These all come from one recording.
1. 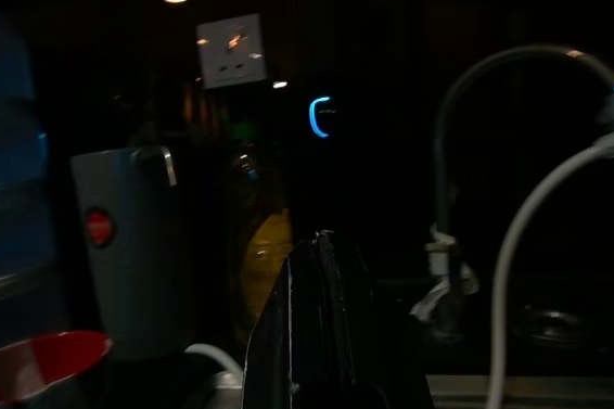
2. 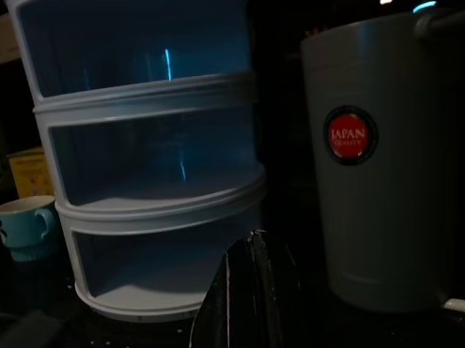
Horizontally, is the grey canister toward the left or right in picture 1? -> Left.
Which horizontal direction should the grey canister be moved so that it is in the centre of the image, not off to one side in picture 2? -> Left.
